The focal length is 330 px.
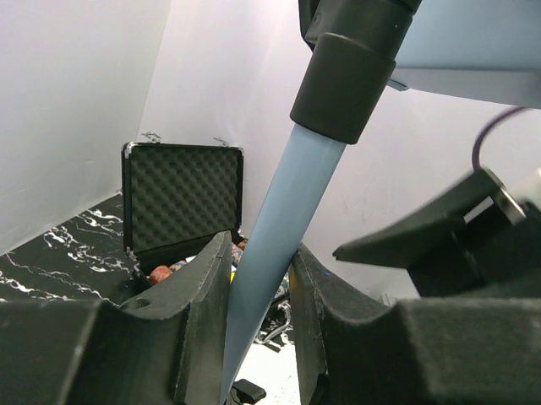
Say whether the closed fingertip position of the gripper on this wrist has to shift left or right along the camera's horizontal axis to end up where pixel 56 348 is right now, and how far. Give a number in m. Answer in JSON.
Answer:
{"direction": "left", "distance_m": 0.018}

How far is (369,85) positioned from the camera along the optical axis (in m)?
0.101

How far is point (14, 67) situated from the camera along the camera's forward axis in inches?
17.68

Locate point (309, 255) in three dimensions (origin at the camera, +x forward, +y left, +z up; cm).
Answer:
(11.7, -1.6, -1.8)

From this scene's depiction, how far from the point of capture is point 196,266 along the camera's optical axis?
0.104 m

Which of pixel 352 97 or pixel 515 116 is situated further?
pixel 515 116

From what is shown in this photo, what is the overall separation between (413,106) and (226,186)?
17.22 inches

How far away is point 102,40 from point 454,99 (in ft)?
2.220

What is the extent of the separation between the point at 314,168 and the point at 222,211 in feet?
2.203

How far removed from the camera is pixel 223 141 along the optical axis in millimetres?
792

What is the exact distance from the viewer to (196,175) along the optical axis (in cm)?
69.3

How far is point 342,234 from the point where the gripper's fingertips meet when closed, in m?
0.686

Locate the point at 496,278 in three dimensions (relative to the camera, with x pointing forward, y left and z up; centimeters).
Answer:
(20.9, -14.9, -4.7)

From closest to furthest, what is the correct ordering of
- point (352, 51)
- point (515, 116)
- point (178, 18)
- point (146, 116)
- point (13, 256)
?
1. point (352, 51)
2. point (13, 256)
3. point (515, 116)
4. point (178, 18)
5. point (146, 116)

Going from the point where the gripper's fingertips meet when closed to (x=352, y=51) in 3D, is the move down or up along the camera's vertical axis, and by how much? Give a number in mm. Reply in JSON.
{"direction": "up", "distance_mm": 63}

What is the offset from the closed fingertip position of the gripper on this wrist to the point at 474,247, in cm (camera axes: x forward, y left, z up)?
(7.6, -14.6, -1.1)

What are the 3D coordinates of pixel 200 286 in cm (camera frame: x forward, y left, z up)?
(8.7, 1.7, -2.1)

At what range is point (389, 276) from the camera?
2.788 ft

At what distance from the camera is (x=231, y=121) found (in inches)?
30.41

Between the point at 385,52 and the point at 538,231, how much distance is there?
177 millimetres

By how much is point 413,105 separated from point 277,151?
30.4 cm

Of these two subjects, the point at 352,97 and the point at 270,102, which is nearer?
the point at 352,97

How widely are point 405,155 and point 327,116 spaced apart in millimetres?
679

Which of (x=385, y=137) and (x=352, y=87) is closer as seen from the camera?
(x=352, y=87)

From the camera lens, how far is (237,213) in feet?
2.664

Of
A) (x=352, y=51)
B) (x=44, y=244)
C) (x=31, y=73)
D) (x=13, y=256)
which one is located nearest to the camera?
(x=352, y=51)

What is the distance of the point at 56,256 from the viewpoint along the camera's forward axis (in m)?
0.576
